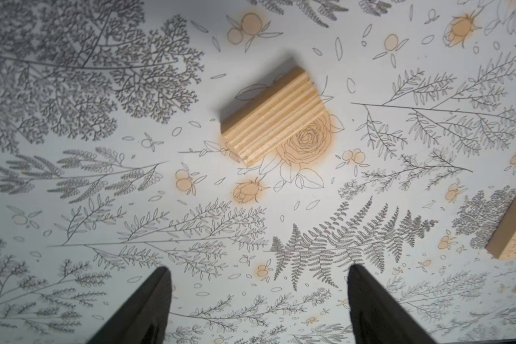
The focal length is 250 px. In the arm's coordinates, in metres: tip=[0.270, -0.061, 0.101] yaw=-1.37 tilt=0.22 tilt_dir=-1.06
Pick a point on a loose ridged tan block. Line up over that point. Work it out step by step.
Loose ridged tan block: pixel (275, 120)
Where the gripper would land: (230, 163)
Error right in the image ≈ 0.026 m
Error up in the image ≈ 0.033 m
Image right, in the arm's axes = (cos(yaw), sin(yaw)) = (cos(-1.37), sin(-1.37)) = (0.199, -0.980)
Image up, in the arm's axes = (-sin(yaw), cos(yaw)) = (0.980, 0.199)
Move = error right * image right + error up * image up = 0.026 * (0.199, -0.980) + 0.033 * (0.980, 0.199) = (0.038, -0.019) m
Goal = tip + move = (0.270, -0.061) + (0.038, -0.019) = (0.308, -0.080) m
Length of the move = sqrt(0.038^2 + (-0.019)^2) = 0.042 m
Lined up to begin with (within 0.02 m)? 0.042 >= 0.02, so no
